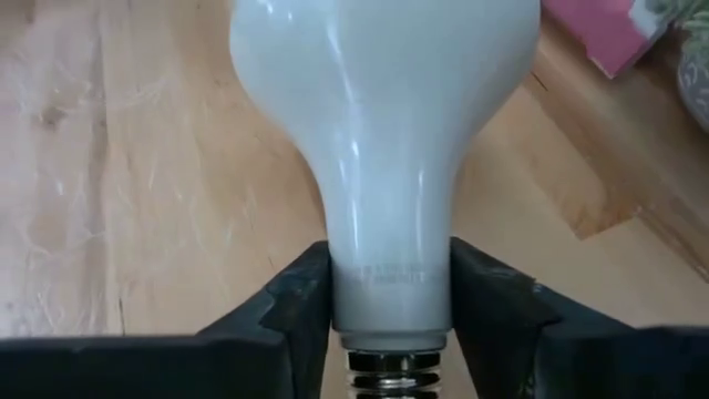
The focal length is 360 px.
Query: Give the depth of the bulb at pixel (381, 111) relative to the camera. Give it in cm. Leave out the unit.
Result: 8.5
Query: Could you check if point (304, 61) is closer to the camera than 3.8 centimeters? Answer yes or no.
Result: No.
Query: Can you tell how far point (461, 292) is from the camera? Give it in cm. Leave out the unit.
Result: 8.7
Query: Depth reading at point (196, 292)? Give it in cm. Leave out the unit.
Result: 14.3
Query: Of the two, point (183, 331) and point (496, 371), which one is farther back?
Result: point (183, 331)
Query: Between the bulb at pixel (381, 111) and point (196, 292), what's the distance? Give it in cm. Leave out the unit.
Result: 10.7
